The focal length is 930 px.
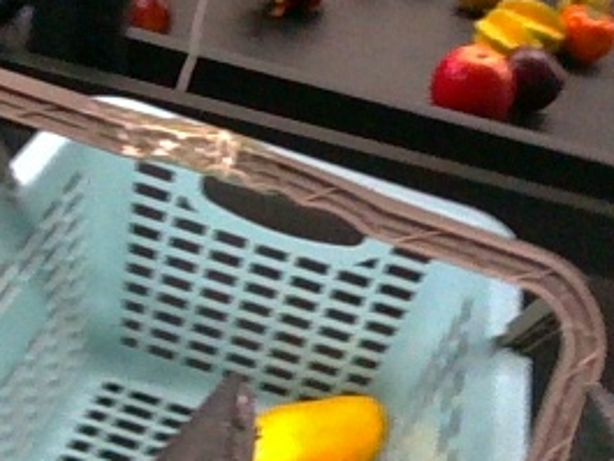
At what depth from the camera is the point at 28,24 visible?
869 millimetres

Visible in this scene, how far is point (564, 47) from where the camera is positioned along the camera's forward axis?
1.30 meters

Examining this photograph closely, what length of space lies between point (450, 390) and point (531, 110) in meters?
0.71

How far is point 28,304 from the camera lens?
1.718 ft

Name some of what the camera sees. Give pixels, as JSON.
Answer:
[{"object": "yellow-orange mango", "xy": [313, 450]}]

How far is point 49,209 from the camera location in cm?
53.0

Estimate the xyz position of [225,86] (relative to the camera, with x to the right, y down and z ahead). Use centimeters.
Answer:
(-8.2, -14.5, 93.7)

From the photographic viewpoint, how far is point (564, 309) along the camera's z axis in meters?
0.33

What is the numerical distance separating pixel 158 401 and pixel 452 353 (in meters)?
0.22

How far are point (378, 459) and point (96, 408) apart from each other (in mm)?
191

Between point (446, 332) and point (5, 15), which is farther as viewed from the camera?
point (5, 15)

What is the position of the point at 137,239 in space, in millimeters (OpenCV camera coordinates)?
(-110, 6, 607)

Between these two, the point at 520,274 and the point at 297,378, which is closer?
the point at 520,274

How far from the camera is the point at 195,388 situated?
65.2 centimetres

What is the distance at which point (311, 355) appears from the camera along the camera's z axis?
24.73 inches

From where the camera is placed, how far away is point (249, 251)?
596mm

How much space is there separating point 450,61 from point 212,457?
1.03 m
